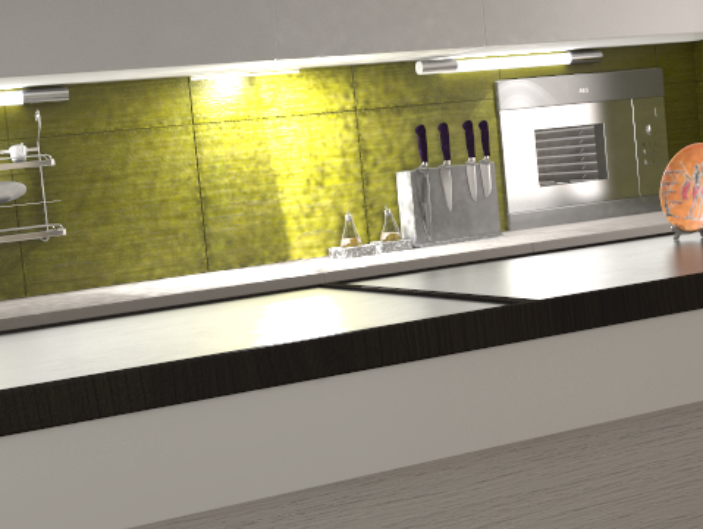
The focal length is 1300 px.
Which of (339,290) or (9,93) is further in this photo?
(9,93)

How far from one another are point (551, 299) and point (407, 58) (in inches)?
77.5

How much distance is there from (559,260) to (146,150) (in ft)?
4.63

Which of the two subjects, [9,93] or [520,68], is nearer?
[9,93]

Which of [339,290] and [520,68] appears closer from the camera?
[339,290]

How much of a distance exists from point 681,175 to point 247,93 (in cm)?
136

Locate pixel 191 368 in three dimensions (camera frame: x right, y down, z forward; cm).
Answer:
(-20, 13, 163)

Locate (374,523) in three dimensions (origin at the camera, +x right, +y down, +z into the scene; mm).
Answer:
(35, 398, 2014)

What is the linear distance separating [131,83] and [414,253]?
0.90 meters

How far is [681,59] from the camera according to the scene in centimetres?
443

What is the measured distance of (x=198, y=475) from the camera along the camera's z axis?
5.40 feet

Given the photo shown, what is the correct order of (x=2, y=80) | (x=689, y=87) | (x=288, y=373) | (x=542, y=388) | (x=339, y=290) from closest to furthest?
(x=288, y=373) < (x=542, y=388) < (x=339, y=290) < (x=2, y=80) < (x=689, y=87)

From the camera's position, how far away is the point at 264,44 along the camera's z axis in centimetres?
331

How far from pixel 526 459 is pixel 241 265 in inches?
65.0

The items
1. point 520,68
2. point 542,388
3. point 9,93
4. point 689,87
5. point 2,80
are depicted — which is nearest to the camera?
point 542,388

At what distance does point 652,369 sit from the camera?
201cm

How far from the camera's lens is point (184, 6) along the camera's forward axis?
10.5 ft

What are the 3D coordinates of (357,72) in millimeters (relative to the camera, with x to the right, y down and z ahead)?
(16, -562, 3824)

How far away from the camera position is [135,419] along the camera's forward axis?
1.60m

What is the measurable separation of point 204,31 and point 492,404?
167cm

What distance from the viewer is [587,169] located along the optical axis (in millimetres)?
4232

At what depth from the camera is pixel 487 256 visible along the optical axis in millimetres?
3502

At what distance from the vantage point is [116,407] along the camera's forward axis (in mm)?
1584
